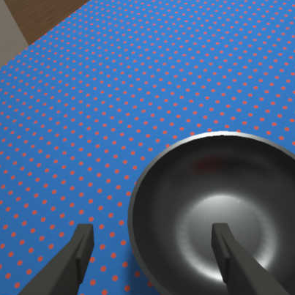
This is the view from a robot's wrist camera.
Where along the depth axis is the bowl @ (242,198), counting from the camera? (in centimeters)
Answer: 20.6 cm
Are the camera and the spot at (247,291) separated by more than 13 cm?
Answer: nope
Determine whether the spot at (202,82) is positioned at a distance of less than 37 cm from the camera.
Answer: yep
Is the spot at (45,15) farther from the camera than the spot at (293,2), or is it the other way around?
Answer: the spot at (45,15)
Find the distance between the spot at (79,31) and the bowl @ (242,198). (in centimeters)
Answer: 27.9 cm
What's the as-the-crow-flies distance from the spot at (45,15) to the spot at (32,16)? (in centimeters)
Answer: 10.9 cm
What is the Euclidean distance between the spot at (240,177) and the spot at (202,82)? (in centimeters)
Answer: 10.9 cm
I'm trying to tell which is farther from the camera, the spot at (32,16) or the spot at (79,31).
Answer: the spot at (32,16)
